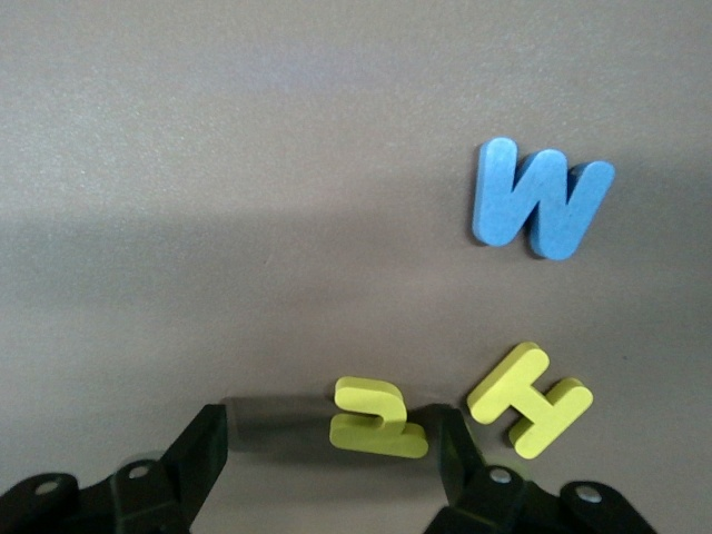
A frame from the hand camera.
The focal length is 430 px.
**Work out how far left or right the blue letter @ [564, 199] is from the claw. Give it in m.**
0.071 m right, approximately.

